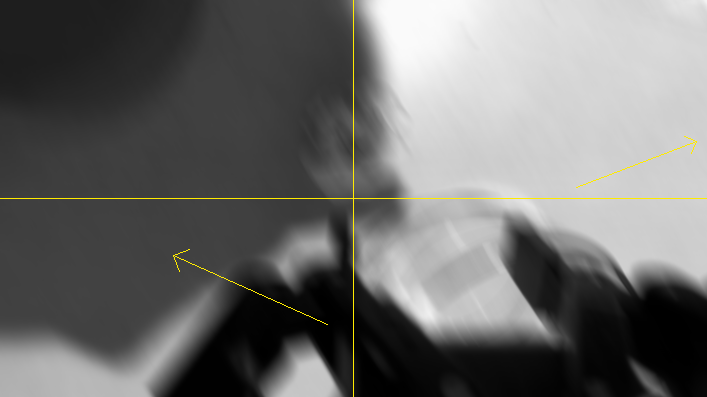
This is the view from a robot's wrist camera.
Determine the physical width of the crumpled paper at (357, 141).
5.7 cm
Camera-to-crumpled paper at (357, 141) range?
22.3 cm
